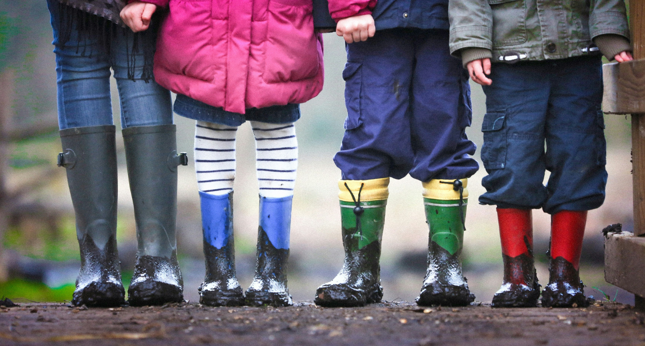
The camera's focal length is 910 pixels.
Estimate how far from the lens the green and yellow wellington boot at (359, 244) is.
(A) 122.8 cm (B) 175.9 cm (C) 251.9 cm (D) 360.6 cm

(B)

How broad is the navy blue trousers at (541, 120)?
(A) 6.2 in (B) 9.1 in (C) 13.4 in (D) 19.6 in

(B)

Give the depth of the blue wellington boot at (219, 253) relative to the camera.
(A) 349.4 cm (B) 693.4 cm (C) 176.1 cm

(C)

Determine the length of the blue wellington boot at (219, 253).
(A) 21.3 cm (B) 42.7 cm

(A)

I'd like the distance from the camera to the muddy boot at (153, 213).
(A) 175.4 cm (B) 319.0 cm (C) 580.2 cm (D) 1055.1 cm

(A)

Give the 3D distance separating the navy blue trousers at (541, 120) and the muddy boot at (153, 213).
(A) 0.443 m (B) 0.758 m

(B)

